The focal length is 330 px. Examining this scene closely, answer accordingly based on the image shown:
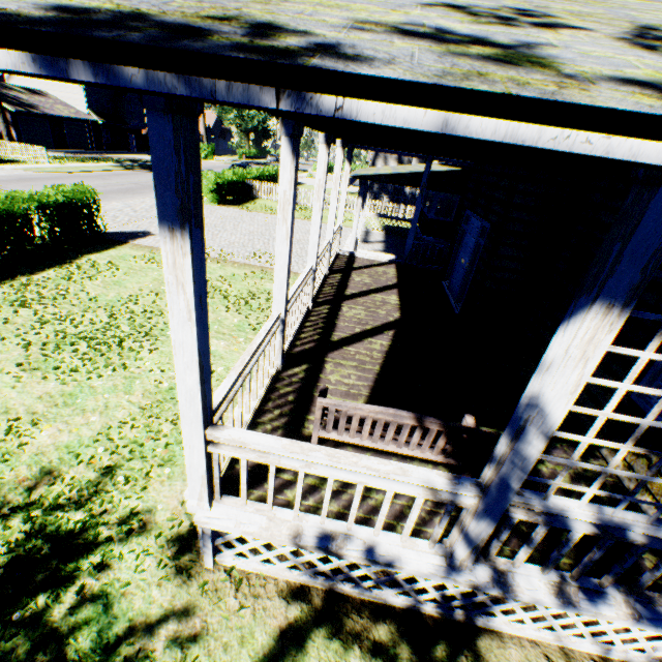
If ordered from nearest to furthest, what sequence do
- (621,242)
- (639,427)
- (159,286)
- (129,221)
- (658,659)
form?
(621,242), (639,427), (658,659), (159,286), (129,221)

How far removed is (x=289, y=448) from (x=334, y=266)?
8521mm

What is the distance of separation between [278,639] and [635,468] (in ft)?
15.0

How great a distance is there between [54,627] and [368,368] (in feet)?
15.6

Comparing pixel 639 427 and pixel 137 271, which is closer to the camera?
pixel 639 427

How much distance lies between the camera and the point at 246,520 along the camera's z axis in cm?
316

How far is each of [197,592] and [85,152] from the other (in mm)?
51498

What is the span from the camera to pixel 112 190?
70.6ft

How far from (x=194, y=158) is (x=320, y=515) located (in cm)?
331

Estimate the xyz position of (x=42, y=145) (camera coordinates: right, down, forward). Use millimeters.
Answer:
(-31630, -20387, 36344)

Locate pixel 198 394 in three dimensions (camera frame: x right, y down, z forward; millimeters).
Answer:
(-1019, 488, 2537)

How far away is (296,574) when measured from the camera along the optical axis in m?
3.68

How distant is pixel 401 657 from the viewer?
328 centimetres

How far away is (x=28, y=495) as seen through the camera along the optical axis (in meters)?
4.09

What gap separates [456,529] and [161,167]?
361 cm

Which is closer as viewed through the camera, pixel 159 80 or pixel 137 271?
pixel 159 80

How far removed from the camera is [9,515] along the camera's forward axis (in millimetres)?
3924

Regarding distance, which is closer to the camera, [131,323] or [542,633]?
[542,633]

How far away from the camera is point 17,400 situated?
214 inches

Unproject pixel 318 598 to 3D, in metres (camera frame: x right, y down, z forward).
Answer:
(-0.14, 2.92, 3.61)

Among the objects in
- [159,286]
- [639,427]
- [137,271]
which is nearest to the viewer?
[639,427]

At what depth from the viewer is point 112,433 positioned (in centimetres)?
512

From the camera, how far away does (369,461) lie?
107 inches
